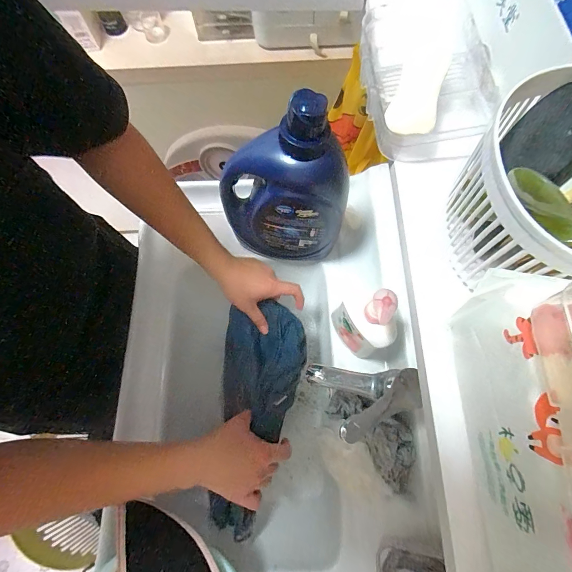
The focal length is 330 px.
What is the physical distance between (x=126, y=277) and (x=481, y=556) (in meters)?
0.57

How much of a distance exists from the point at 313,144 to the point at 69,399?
501mm

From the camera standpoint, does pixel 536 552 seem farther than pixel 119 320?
No

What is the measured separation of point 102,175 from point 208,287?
24.1cm

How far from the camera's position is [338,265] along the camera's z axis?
61.2 cm

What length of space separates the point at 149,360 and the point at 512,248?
0.55m

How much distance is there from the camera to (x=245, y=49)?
720 millimetres

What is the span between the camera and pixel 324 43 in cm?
71.6

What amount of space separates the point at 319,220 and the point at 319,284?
0.607ft

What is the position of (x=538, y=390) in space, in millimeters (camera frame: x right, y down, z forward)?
(101, 42, 129)

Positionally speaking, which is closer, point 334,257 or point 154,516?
point 154,516

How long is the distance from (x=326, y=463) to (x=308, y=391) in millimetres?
148

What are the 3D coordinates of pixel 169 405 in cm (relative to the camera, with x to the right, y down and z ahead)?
(-19.3, 20.0, 54.2)

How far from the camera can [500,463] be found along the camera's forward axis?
154mm

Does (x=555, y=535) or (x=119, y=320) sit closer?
(x=555, y=535)

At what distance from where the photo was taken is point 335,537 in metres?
0.50

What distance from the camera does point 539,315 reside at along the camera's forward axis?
0.434 feet

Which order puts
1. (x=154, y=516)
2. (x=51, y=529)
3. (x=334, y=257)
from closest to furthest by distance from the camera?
(x=154, y=516)
(x=334, y=257)
(x=51, y=529)

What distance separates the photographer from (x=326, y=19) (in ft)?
2.15

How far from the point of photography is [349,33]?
2.314ft

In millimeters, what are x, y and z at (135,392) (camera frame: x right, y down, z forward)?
(-248, 176, 536)

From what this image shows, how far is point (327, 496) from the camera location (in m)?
0.56

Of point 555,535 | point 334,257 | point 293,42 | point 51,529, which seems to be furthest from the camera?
point 51,529
